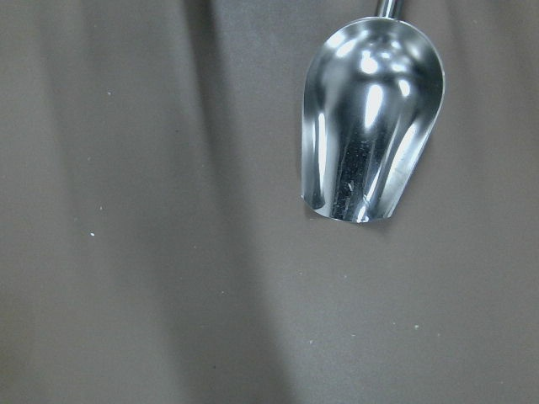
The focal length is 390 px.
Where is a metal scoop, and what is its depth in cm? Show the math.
Pixel: (375, 84)
Edge pixels: (304, 97), (434, 122)
Apparent size = sqrt((434 - 304)^2 + (122 - 97)^2) = 132 px
Physical size: about 9.5 cm
Depth = focal length * physical size / apparent size = 390 * 9.5 / 132 = 28.1 cm
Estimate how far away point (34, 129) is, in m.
0.326
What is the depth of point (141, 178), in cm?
32.2
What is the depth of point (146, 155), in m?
0.321
